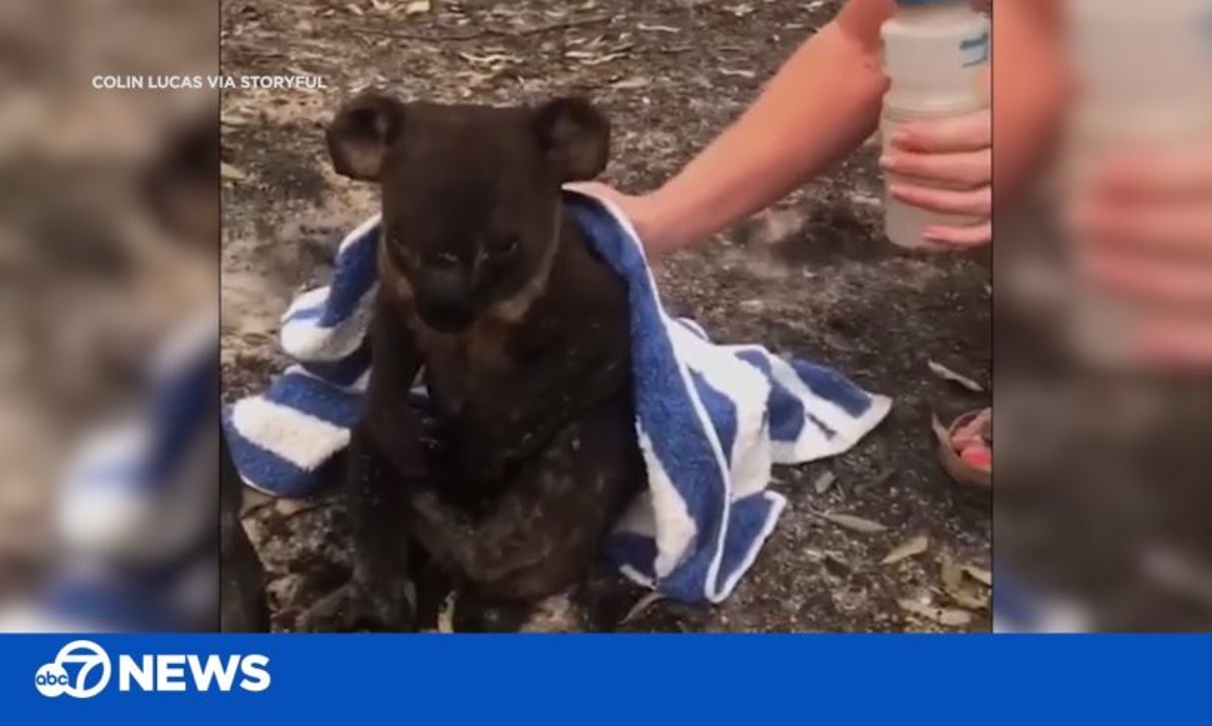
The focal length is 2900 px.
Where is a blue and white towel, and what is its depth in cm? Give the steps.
Position in the image: (674, 414)
Opposite edges: (242, 402), (846, 449)
Size in the image = sqrt((846 - 242)^2 + (449 - 402)^2) = 606 px
True size: about 63.8 cm
Depth = focal length * true size / size in the image = 2900 * 63.8 / 606 = 305.3 cm
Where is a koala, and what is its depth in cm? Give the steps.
Position in the image: (482, 359)
Opposite edges: (486, 110), (491, 625)
Size in the image = sqrt((491 - 486)^2 + (625 - 110)^2) = 515 px
True size: about 53.9 cm
Depth = focal length * true size / size in the image = 2900 * 53.9 / 515 = 303.5 cm
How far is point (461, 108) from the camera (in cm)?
302.5
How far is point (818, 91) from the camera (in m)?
3.06
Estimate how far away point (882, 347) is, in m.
3.09
